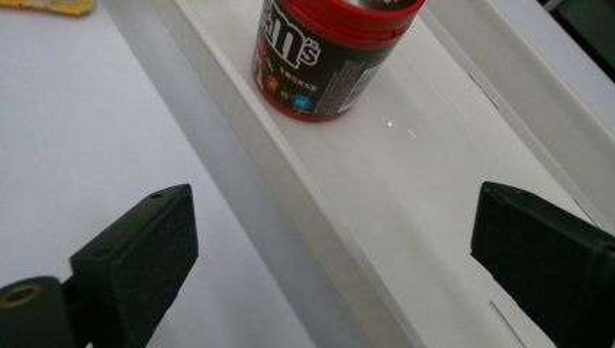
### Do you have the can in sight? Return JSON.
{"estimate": true}

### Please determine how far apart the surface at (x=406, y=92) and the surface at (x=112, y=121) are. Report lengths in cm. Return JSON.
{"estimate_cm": 17.5}

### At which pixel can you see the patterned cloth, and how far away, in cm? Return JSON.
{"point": null, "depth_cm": null}

